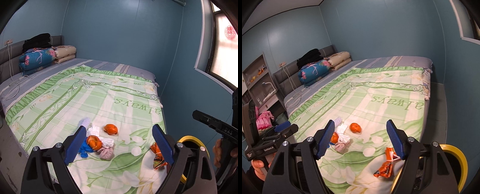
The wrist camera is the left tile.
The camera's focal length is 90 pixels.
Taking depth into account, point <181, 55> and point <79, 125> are 157.6 cm apart.
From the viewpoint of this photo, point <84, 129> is 11.2 cm away.
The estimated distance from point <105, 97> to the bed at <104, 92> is 5.5 cm.
